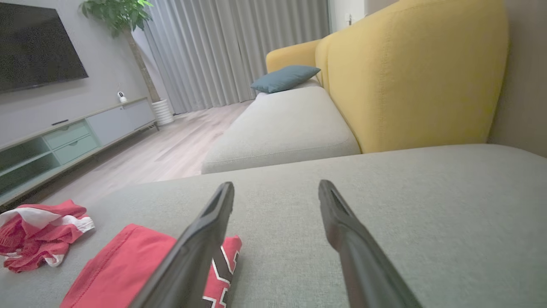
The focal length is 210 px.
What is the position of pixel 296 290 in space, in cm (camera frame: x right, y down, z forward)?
(2.6, 13.4, 23.4)

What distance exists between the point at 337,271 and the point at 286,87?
1621 millimetres

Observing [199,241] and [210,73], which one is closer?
[199,241]

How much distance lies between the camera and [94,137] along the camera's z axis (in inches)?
83.74

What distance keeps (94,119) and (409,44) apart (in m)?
2.744

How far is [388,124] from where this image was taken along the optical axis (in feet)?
1.818

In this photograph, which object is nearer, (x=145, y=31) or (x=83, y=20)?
(x=83, y=20)

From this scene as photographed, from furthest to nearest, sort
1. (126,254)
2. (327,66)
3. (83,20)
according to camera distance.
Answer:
(83,20), (327,66), (126,254)

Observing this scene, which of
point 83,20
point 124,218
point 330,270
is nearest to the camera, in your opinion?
point 330,270

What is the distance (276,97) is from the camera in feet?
4.676

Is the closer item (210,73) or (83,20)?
(83,20)

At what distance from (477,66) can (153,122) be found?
3.407m

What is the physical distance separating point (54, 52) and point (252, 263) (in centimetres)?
311.7

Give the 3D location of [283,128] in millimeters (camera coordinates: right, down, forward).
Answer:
(38, -159, 785)

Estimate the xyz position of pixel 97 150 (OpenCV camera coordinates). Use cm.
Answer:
(-184.4, -21.8, 214.7)

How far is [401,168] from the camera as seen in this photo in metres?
0.392

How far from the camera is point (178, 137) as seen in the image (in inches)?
99.98

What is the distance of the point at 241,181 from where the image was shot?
0.477 metres

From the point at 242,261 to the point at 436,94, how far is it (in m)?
0.567

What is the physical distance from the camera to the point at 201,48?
351.0 centimetres

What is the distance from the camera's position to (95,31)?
2.592 meters

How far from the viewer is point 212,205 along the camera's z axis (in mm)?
92

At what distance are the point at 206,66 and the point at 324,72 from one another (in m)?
2.751
